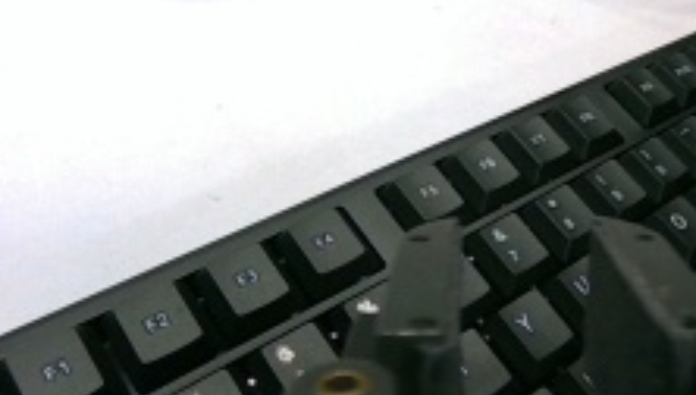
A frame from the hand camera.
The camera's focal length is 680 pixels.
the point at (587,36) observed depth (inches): 9.8
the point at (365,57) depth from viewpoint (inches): 8.9
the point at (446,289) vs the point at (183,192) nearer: point at (446,289)
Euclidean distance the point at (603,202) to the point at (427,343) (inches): 4.5
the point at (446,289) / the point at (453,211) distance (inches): 3.2
